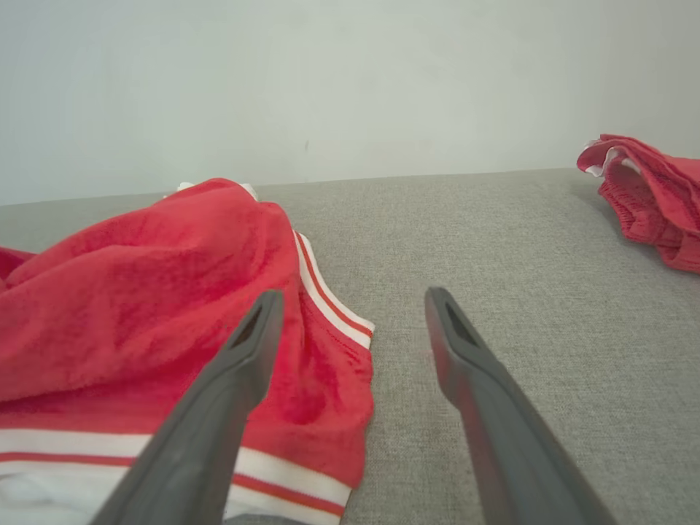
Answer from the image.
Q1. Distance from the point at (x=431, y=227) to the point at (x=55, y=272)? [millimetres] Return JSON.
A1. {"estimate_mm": 229}

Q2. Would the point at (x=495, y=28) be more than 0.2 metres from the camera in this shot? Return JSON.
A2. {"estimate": true}

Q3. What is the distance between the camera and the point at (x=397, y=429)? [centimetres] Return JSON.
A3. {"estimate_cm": 15.0}

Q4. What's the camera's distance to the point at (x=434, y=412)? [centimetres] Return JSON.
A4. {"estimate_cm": 15.4}

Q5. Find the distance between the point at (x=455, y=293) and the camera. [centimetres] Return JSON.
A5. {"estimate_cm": 21.2}

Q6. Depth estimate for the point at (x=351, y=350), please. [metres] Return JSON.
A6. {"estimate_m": 0.174}

